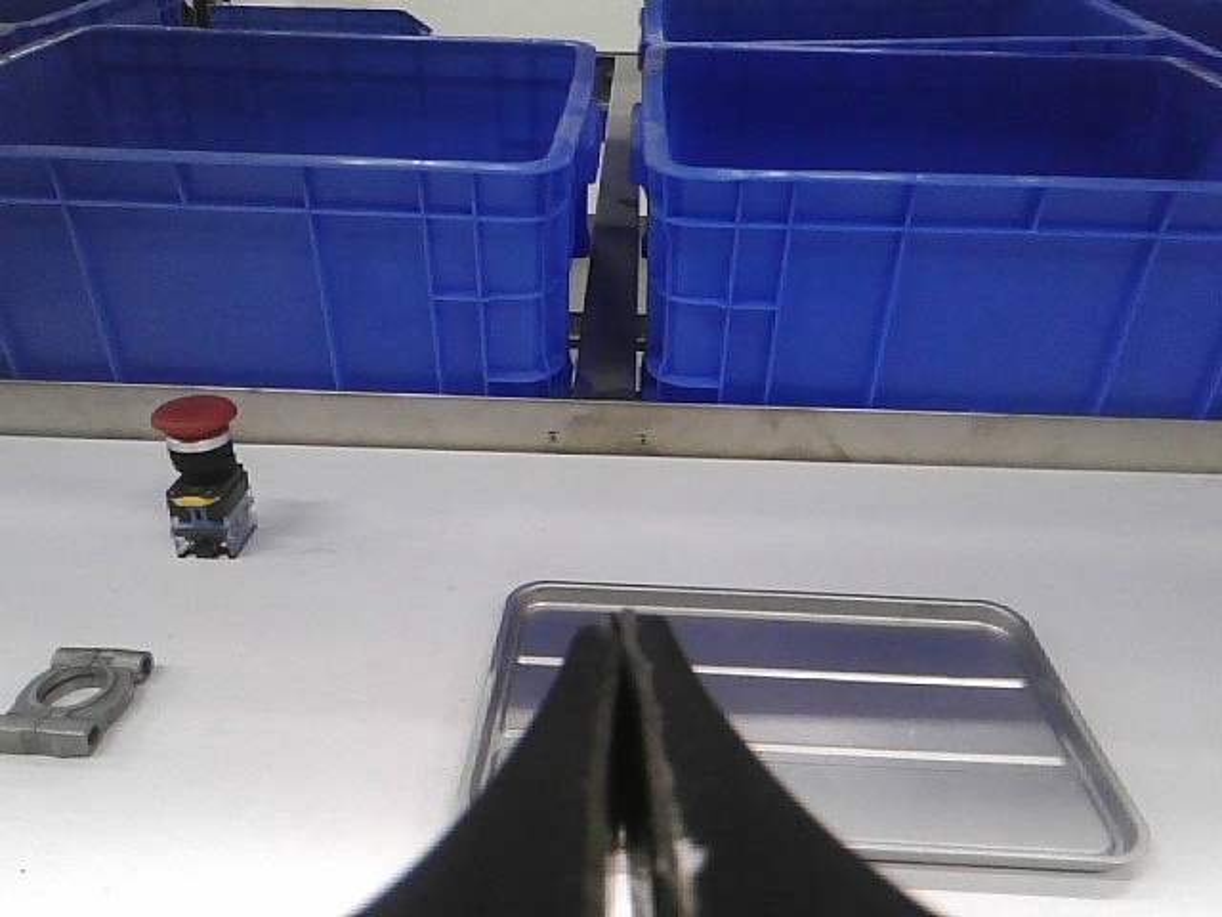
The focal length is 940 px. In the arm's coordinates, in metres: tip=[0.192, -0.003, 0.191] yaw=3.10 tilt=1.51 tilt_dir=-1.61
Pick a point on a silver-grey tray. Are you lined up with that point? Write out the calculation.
Silver-grey tray: at (821, 717)
Spot straight below the gripper: below the image
Gap right in the image ≈ 0.079 m
Gap up in the image ≈ 0.210 m
Image right, in the arm's axes = (cos(yaw), sin(yaw)) = (cos(3.10), sin(3.10)) = (-0.999, 0.042)
Image up, in the arm's axes = (-sin(yaw), cos(yaw)) = (-0.042, -0.999)
Move = gap right × image right + gap up × image up = 0.079 × (-0.999, 0.042) + 0.210 × (-0.042, -0.999) = (-0.088, -0.206) m
Target = tip + move = (0.192, -0.003) + (-0.088, -0.206) = (0.104, -0.209) m
Length of the move = √((-0.088)² + (-0.206)²) = 0.224 m
Lined up (within 0.02 m)? 0.224 ≥ 0.02, so no
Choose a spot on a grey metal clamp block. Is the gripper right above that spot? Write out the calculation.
Grey metal clamp block: at (75, 702)
Spot straight below the gripper: below the image
Gap right in the image ≈ -0.220 m
Gap up in the image ≈ 0.209 m
Image right, in the arm's axes = (cos(yaw), sin(yaw)) = (cos(3.10), sin(3.10)) = (-0.999, 0.042)
Image up, in the arm's axes = (-sin(yaw), cos(yaw)) = (-0.042, -0.999)
Move = gap right × image right + gap up × image up = -0.220 × (-0.999, 0.042) + 0.209 × (-0.042, -0.999) = (0.211, -0.218) m
Target = tip + move = (0.192, -0.003) + (0.211, -0.218) = (0.403, -0.221) m
Length of the move = √(0.211² + (-0.218)²) = 0.303 m
Lined up (within 0.02 m)? 0.303 ≥ 0.02, so no
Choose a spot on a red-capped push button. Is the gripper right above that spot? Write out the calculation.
Red-capped push button: at (203, 476)
Spot straight below the gripper: below the image
Gap right in the image ≈ -0.206 m
Gap up in the image ≈ 0.323 m
Image right, in the arm's axes = (cos(yaw), sin(yaw)) = (cos(3.10), sin(3.10)) = (-0.999, 0.042)
Image up, in the arm's axes = (-sin(yaw), cos(yaw)) = (-0.042, -0.999)
Move = gap right × image right + gap up × image up = -0.206 × (-0.999, 0.042) + 0.323 × (-0.042, -0.999) = (0.192, -0.331) m
Target = tip + move = (0.192, -0.003) + (0.192, -0.331) = (0.384, -0.334) m
Length of the move = √(0.192² + (-0.331)²) = 0.383 m
Lined up (within 0.02 m)? 0.383 ≥ 0.02, so no
